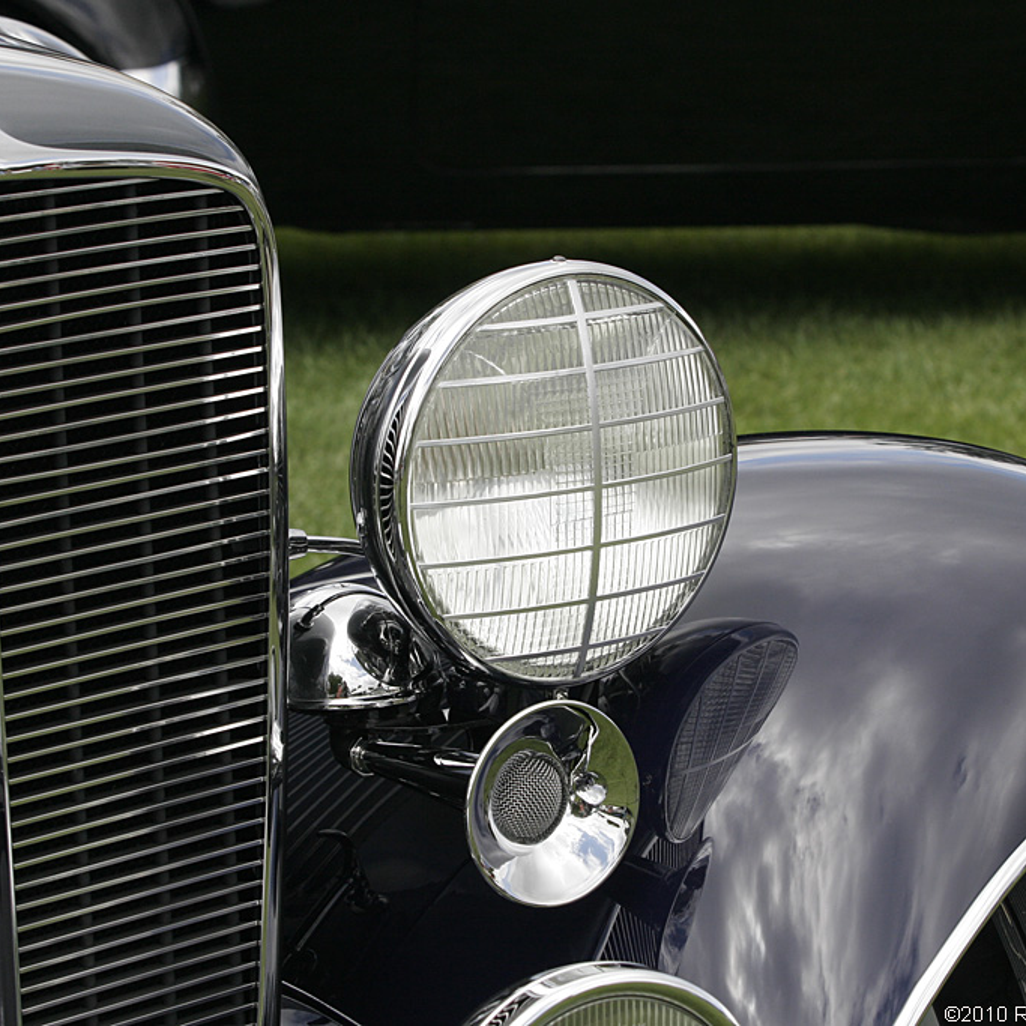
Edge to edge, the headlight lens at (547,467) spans 0.25 m.
